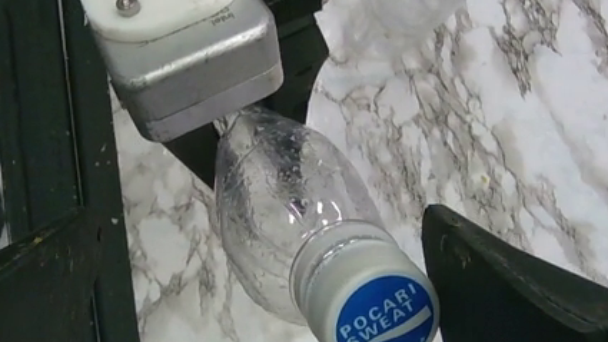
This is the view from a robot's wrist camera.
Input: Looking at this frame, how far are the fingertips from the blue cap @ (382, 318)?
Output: 41 mm
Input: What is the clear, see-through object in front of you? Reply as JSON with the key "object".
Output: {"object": "plastic bottle"}
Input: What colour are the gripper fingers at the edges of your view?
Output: Black
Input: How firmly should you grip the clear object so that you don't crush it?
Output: Gently, with light pressure
